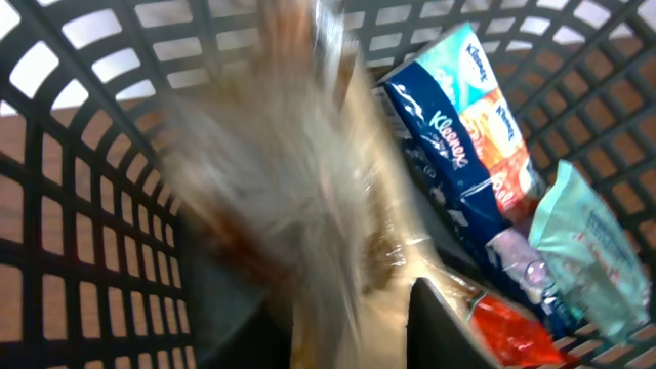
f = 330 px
1. Between the basket and the teal packet at (577, 237), what's closest to the camera? Format: JSON
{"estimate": "basket"}
2. In the real world, how wide is the teal packet at (577, 237), in cm? Format: JSON
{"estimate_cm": 5.9}
3. real length of the teal packet at (577, 237), in cm? Format: JSON
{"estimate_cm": 11.9}
